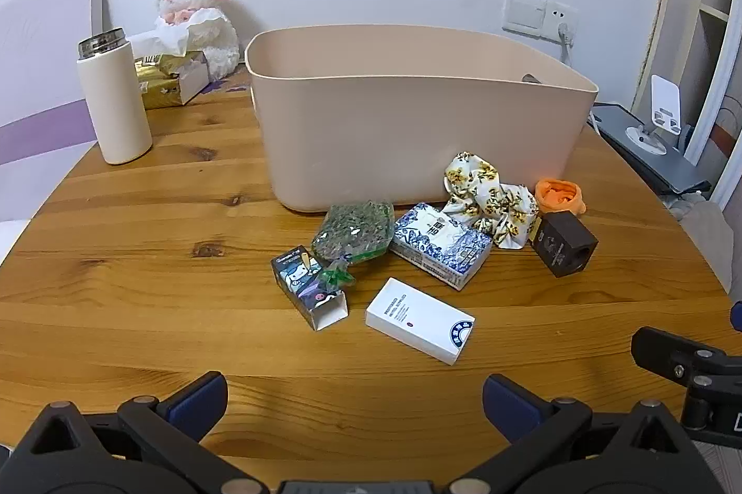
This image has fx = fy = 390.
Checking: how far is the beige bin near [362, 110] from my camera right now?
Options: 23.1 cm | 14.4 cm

23.1 cm

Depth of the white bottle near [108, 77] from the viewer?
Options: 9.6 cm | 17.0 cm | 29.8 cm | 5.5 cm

29.8 cm

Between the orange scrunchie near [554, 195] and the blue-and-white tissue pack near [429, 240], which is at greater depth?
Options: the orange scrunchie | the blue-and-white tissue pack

the orange scrunchie

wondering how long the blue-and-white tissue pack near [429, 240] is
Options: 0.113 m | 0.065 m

0.065 m

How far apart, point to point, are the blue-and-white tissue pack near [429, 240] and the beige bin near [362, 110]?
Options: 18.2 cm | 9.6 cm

9.6 cm

